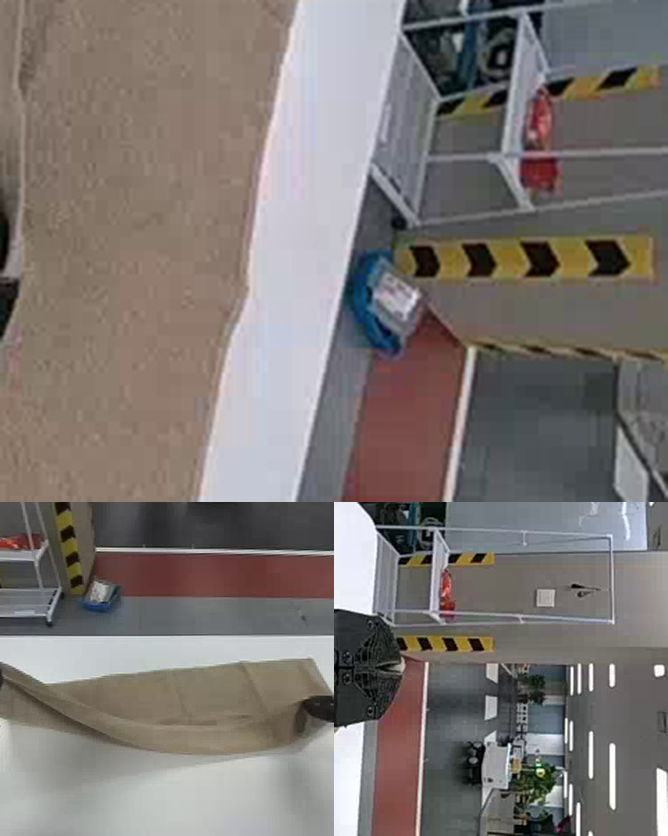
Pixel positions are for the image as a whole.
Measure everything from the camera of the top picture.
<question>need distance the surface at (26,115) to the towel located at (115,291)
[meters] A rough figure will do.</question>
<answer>0.09 m</answer>
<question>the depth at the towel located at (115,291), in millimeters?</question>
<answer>321 mm</answer>
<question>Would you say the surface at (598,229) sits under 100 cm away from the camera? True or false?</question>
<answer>False</answer>
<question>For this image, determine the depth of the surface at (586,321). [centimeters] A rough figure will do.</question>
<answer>244 cm</answer>
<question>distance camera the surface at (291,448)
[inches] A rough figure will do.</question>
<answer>18 in</answer>
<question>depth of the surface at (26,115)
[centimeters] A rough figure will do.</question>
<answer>28 cm</answer>
